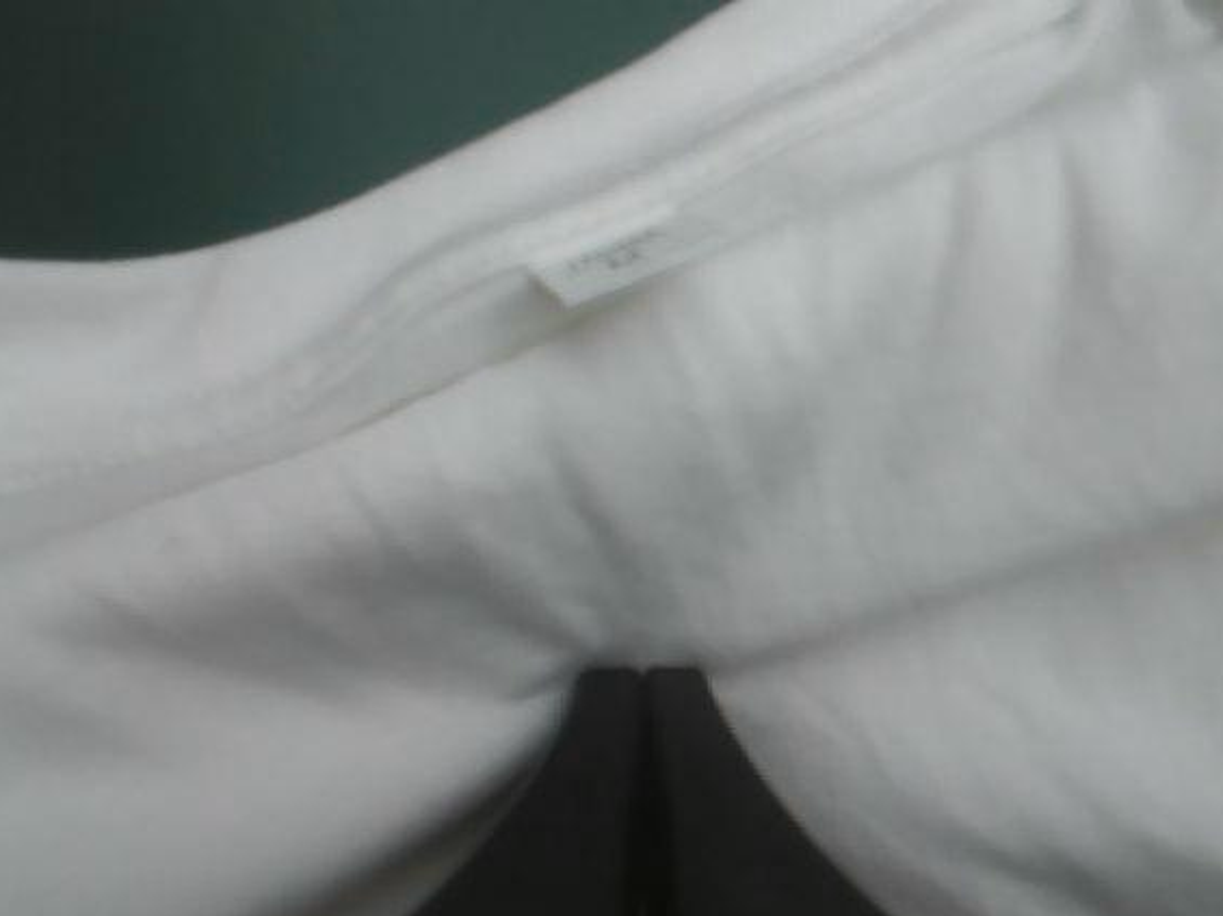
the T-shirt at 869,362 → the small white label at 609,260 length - 3 cm.
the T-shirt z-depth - 12 cm.
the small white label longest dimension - 2 cm.
